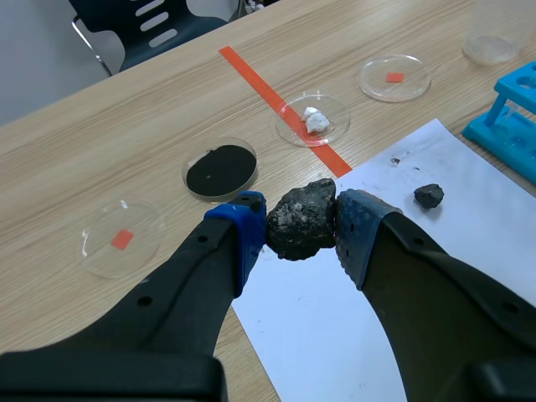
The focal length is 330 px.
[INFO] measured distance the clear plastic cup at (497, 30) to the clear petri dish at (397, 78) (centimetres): 13
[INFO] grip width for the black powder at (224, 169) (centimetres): 8
